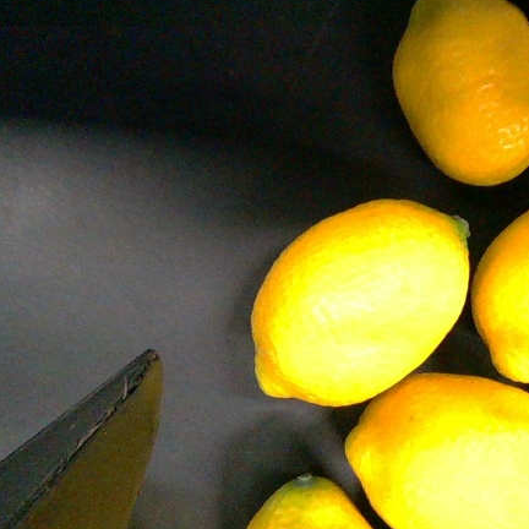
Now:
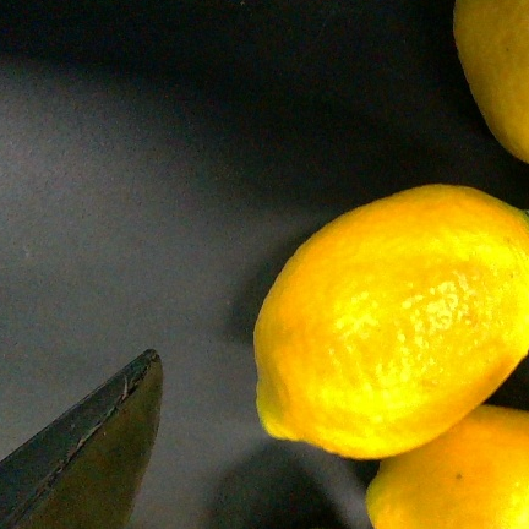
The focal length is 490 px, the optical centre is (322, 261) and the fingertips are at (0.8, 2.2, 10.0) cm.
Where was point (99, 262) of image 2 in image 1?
[128, 274]
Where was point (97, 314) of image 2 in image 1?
[128, 314]
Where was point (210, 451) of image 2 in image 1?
[222, 418]
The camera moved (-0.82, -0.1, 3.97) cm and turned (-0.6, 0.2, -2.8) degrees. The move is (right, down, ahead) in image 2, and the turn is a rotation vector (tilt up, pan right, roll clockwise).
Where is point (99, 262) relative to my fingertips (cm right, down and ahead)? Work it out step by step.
Same point in image 1: (128, 274)
Lens distortion: small
Corrected for the turn = (128, 274) rotated by (0.6, -0.2, 2.8) degrees = (126, 259)
Parallax in x = 126 − 99 = 27 px
Pixels from centre = 126 − 322 = -196 px
Depth = (focal length × move right − pixels from centre × move ahead) ÷ parallax = (490 × (-0.82) − (-196) × 3.97) ÷ 27 = (-401.8 − (-778.12)) ÷ 27 = 376.32 ÷ 27 = 13.9 cm
Right of the camera = (x − centre x) × depth ÷ focal length = (99 − 322) × 13.9 ÷ 490 = -6.3 cm
Down from the camera = (y − centre y) × depth ÷ focal length = (262 − 261) × 13.9 ÷ 490 = 0.0 cm
From the fingertips = (right, down, depth) − fingertips = (-6.3, 0.0, 13.9) − (0.8, 2.2, 10.0) = (-7.1, -2.2, 3.9) cm
Between the fingers? no
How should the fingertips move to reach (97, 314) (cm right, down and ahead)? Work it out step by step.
Same point in image 1: (128, 314)
Lens distortion: small
Corrected for the turn = (128, 314) rotated by (0.6, -0.2, 2.8) degrees = (124, 299)
Parallax in x = 124 − 97 = 27 px
Pixels from centre = 124 − 322 = -198 px
Depth = (focal length × move right − pixels from centre × move ahead) ÷ parallax = (490 × (-0.82) − (-198) × 3.97) ÷ 27 = (-401.8 − (-786.06)) ÷ 27 = 384.26 ÷ 27 = 14.2 cm
Right of the camera = (x − centre x) × depth ÷ focal length = (97 − 322) × 14.2 ÷ 490 = -6.5 cm
Down from the camera = (y − centre y) × depth ÷ focal length = (314 − 261) × 14.2 ÷ 490 = 1.5 cm
From the fingertips = (right, down, depth) − fingertips = (-6.5, 1.5, 14.2) − (0.8, 2.2, 10.0) = (-7.3, -0.7, 4.2) cm
Between the fingers? no
